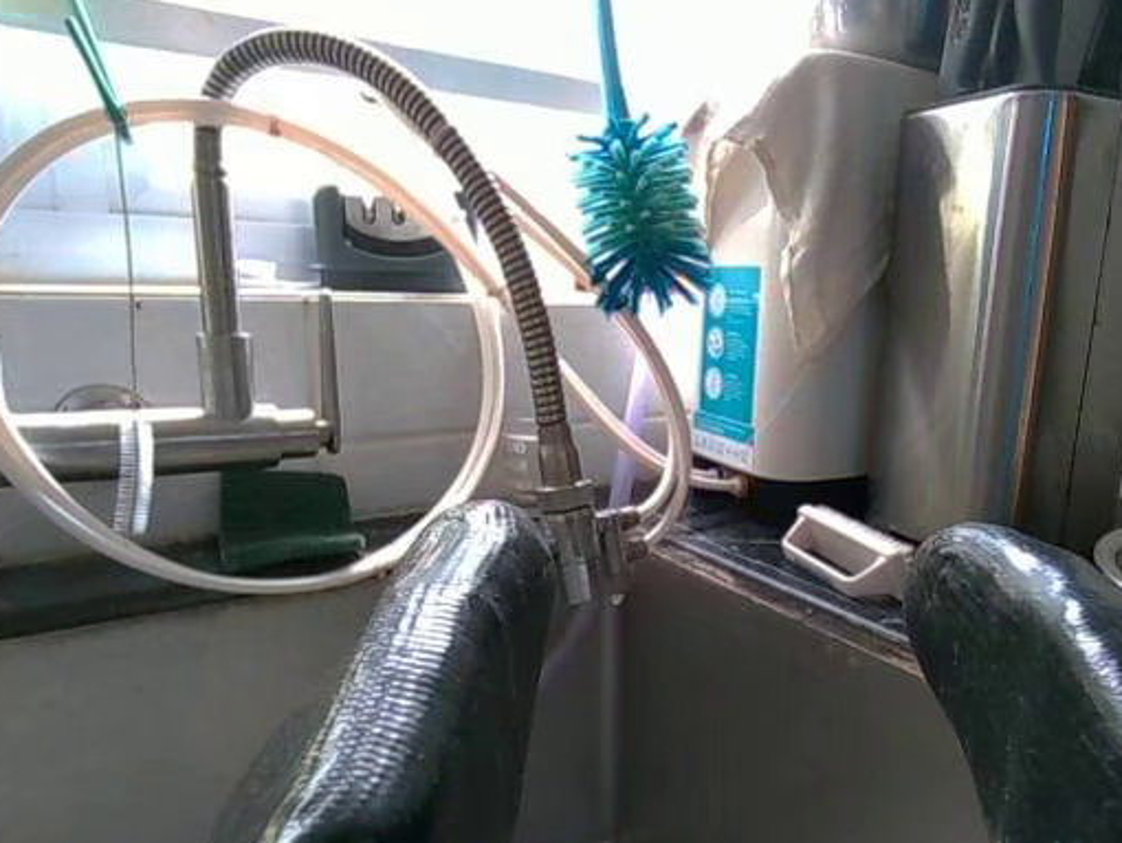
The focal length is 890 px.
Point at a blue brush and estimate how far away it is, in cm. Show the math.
Location: (634, 210)
Edges: (580, 153), (678, 135)
Apparent size = √((678 - 580)² + (153 - 135)²) = 100 px
True size ≈ 4.8 cm
Distance from the camera = focal length × true size / apparent size = 890 × 4.8 / 100 = 42.7 cm
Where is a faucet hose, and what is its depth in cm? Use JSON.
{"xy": [520, 311], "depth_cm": 37.1}
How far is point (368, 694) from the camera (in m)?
0.06
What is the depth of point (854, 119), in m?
0.47
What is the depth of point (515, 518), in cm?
9.2
